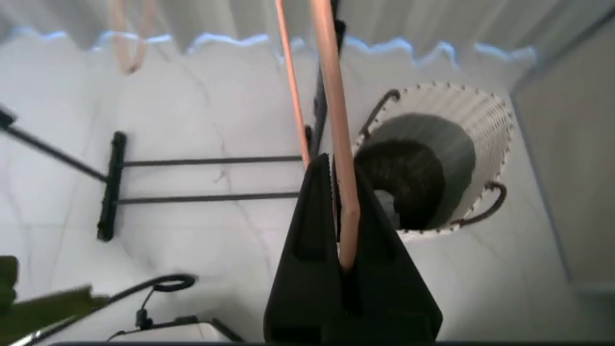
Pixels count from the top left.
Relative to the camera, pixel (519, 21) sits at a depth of 124.5 cm.
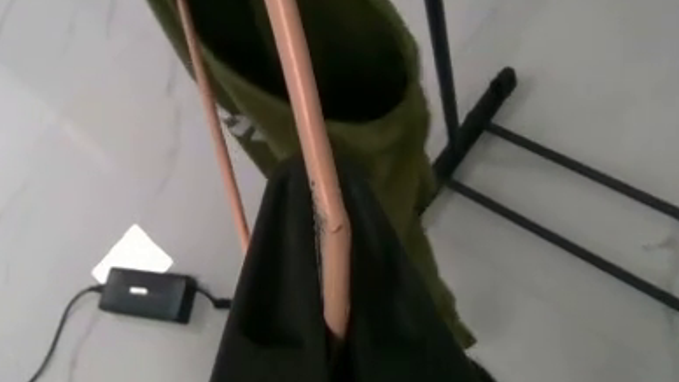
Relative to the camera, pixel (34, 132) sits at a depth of 146.8 cm.
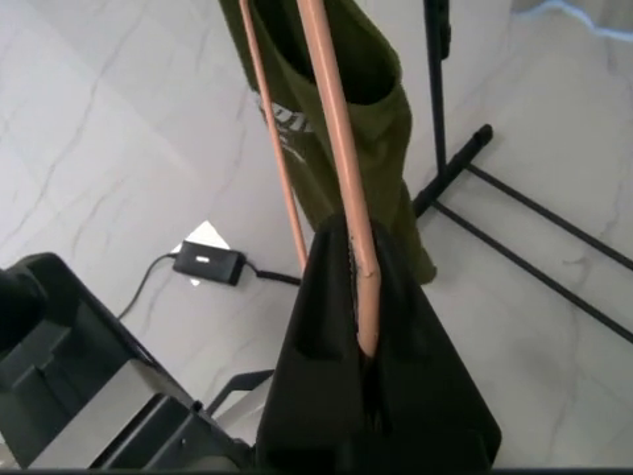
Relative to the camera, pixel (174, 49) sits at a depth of 171.1 cm.
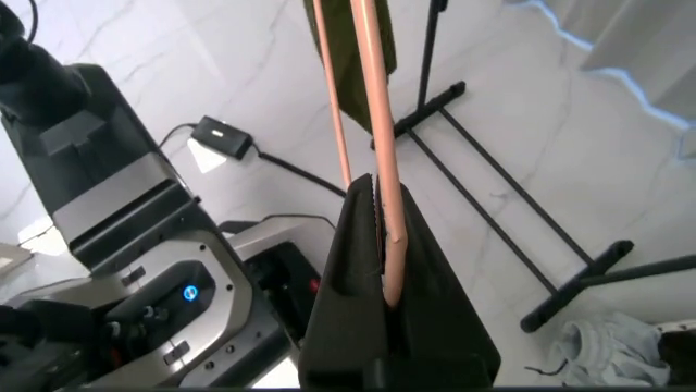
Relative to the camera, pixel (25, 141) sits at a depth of 46.8 cm.
